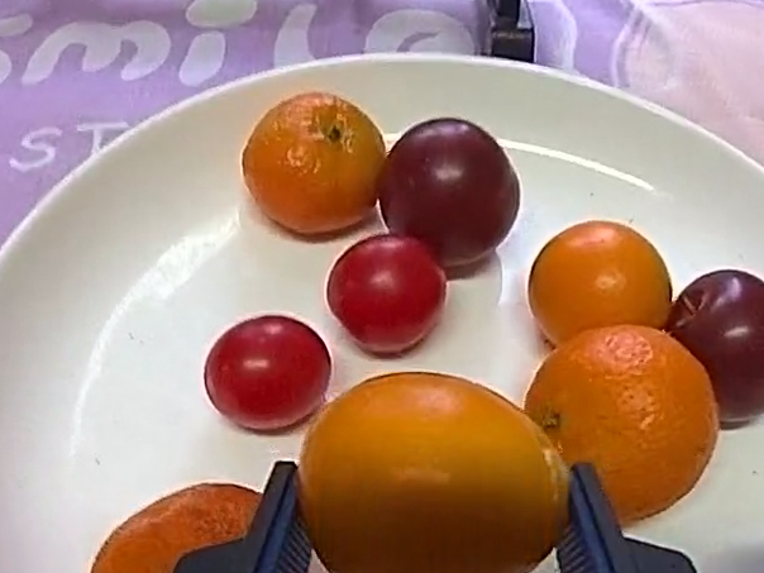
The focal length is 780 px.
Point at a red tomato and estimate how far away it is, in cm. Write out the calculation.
Location: (388, 286)
Edges: (347, 251), (429, 332)
Apparent size = sqrt((429 - 347)^2 + (332 - 251)^2) = 115 px
True size ≈ 2.9 cm
Distance from the camera = focal length * true size / apparent size = 780 * 2.9 / 115 = 19.7 cm
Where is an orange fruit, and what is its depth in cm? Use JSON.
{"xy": [620, 400], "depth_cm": 16.0}
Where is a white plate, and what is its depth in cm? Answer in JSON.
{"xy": [65, 411], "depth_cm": 18.5}
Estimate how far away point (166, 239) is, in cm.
22.1
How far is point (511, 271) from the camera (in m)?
0.23
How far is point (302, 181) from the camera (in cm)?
21.7
